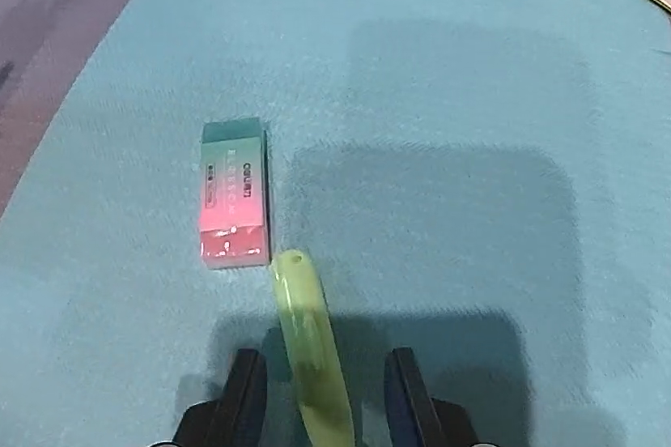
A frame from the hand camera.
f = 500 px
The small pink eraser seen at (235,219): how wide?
0.020 m
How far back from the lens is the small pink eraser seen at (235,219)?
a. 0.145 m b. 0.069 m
a
